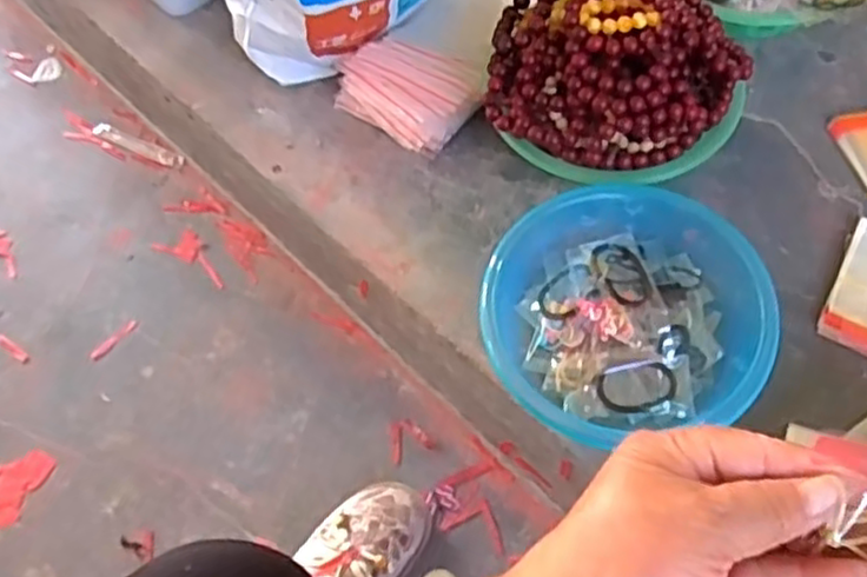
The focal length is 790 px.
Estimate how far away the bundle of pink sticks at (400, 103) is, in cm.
79.1
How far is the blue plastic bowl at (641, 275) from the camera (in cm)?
66.1
